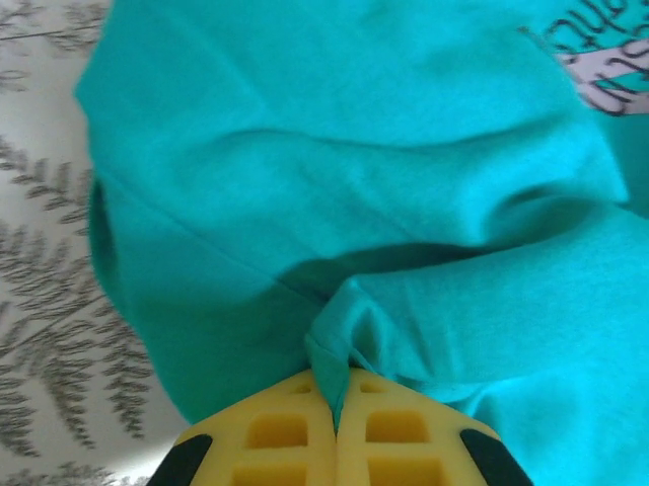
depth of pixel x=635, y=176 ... 15.2 centimetres.
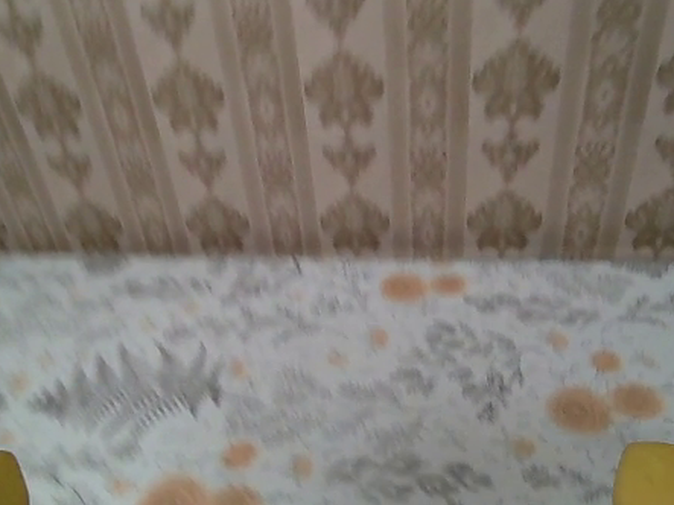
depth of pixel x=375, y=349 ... 47.8 centimetres.
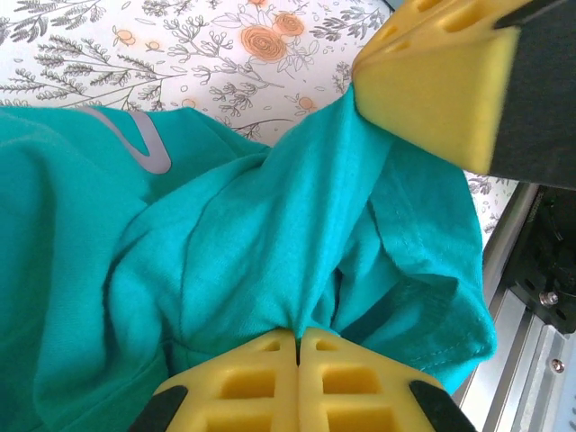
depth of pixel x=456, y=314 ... 11.7 centimetres.
